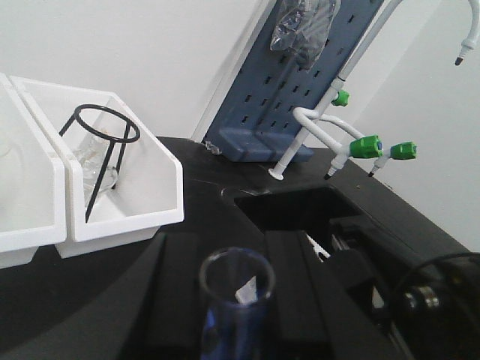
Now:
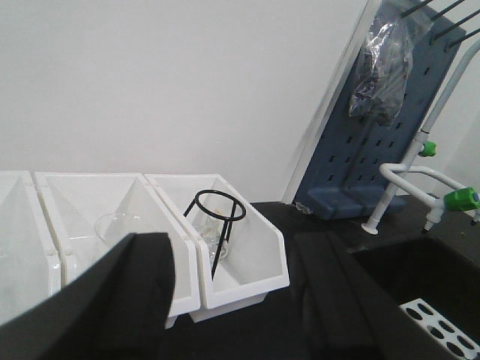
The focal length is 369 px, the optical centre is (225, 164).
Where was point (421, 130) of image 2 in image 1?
[337, 77]
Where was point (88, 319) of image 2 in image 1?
on the gripper
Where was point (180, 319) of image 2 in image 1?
[42, 252]
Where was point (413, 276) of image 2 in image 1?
[310, 222]
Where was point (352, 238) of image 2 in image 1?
[258, 181]
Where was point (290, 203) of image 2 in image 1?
[200, 142]
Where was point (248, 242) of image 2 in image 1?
[142, 172]
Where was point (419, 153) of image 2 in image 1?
[333, 101]
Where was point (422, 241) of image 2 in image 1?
[322, 192]
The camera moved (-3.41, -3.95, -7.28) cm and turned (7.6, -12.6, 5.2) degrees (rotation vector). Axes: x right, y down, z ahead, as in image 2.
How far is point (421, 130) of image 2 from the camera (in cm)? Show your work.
Match in image 1: (337, 77)
Lens distortion: small
Without the rotation = (337, 77) rotated by (-7.6, 12.6, -5.2) degrees = (422, 108)
Shift in y = 108 - 130 = -22 px
Pixels from centre = 108 - 164 = -56 px
Depth = (focal length × move down - pixels from centre × move ahead) / shift = (369 × (-3.95) - (-56) × (-7.28)) / (-22) = (-1457.55 - 407.68) / (-22) = -1865.23 / (-22) = 84.8 cm
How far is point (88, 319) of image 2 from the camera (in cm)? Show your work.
Match in image 1: it moves with the camera, so can't triangulate
Depth ≈ 7.7 cm
